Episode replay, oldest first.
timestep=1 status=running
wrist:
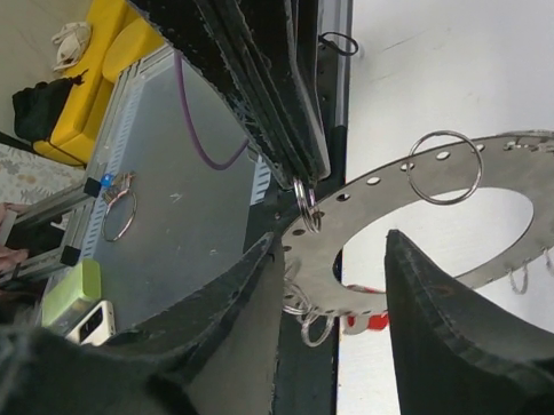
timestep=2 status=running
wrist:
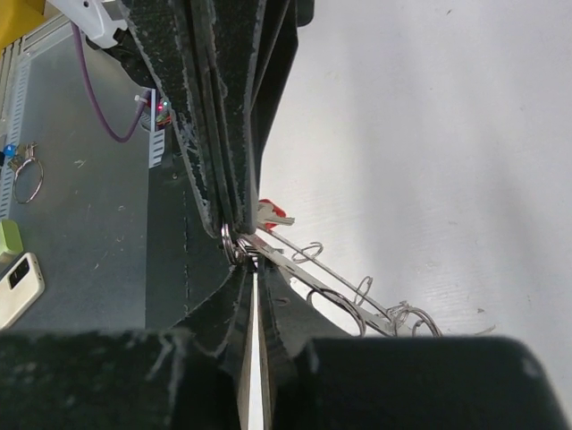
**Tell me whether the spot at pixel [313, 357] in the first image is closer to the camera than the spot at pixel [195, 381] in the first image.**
Nope.

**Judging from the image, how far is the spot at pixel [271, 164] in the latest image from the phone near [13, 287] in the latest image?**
Around 0.470 metres, point to point.

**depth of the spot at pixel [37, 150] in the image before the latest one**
About 2.483 metres.

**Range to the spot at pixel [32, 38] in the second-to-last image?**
Around 2.666 metres.

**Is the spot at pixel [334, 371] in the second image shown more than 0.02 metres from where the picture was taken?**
Yep.

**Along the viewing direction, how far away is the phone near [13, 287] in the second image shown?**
About 0.582 metres.

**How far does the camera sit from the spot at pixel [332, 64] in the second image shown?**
Its depth is about 0.461 metres.

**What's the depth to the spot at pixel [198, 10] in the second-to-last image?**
0.111 metres.

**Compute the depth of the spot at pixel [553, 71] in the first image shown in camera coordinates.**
About 0.387 metres from the camera.

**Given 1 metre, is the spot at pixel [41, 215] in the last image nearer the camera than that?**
Yep.

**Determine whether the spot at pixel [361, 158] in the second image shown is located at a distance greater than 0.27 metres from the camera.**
Yep.

